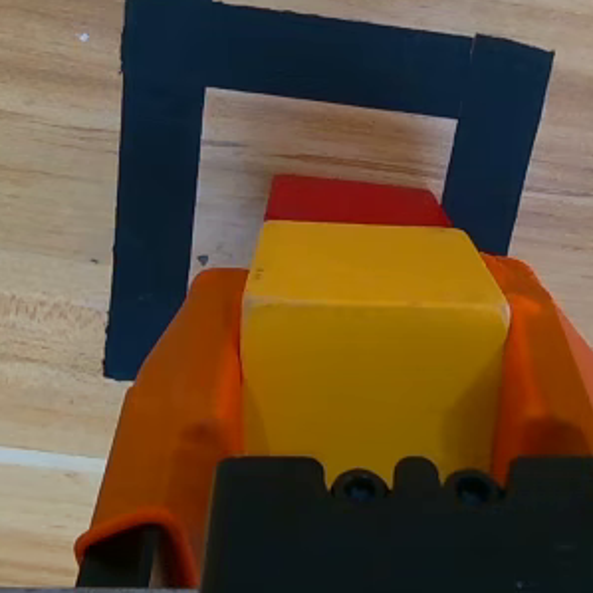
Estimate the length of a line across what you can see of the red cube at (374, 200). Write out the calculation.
Real size ~ 3.9 cm
Edge pixels: (271, 197), (437, 203)
Size in pixels = sqrt((437 - 271)**2 + (203 - 197)**2) = 166 px
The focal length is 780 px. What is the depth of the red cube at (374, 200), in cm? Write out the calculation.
Depth = focal length * real size / size in pixels = 780 * 3.9 / 166 = 18.3 cm
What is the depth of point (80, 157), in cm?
19.4
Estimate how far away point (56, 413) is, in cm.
21.7
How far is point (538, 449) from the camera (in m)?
0.102
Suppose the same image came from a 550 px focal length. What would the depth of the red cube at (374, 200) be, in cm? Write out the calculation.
Depth = focal length * real size / size in pixels = 550 * 3.9 / 166 = 12.9 cm
